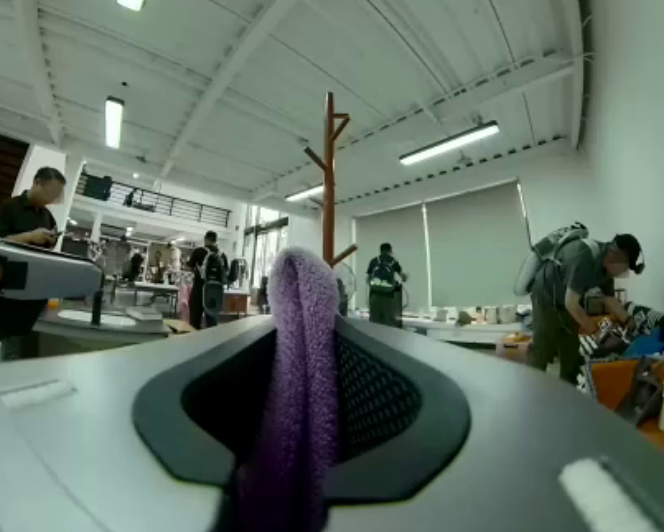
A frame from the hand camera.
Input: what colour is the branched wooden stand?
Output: The branched stand is brown.
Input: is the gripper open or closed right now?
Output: Can't tell, no jaws clearly visible
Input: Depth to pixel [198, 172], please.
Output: about 3.82 m
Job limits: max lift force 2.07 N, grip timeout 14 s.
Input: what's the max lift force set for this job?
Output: The max lift force is 2.07 N.
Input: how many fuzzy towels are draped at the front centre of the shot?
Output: There is one fuzzy towel there.
